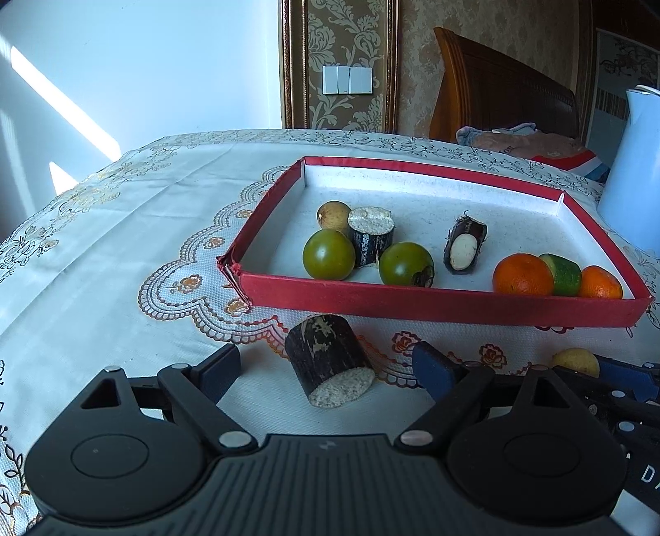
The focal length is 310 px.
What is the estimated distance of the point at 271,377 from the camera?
0.495 feet

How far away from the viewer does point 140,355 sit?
6.13 inches

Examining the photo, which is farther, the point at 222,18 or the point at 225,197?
the point at 222,18

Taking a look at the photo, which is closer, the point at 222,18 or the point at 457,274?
the point at 457,274

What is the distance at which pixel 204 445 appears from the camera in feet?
0.204

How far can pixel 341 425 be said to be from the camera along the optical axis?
13.0 cm

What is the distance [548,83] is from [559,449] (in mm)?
2261

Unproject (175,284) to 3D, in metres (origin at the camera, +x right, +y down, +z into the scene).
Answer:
(-0.111, 0.007, 0.208)

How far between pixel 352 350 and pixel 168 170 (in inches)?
16.73

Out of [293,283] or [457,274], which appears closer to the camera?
[293,283]

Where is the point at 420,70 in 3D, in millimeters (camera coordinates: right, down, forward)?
(363, -780, 955)

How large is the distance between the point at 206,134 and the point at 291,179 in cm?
45.8

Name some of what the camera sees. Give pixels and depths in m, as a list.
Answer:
- embroidered white tablecloth (103, 256): 0.237 m
- red tray (413, 303): 0.165 m

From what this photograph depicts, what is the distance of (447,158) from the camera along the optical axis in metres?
0.448

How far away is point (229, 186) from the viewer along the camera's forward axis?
34.4cm

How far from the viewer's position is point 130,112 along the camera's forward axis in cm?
62.7

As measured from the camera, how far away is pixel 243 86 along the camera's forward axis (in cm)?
72.6

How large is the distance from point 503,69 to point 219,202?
1.498 meters
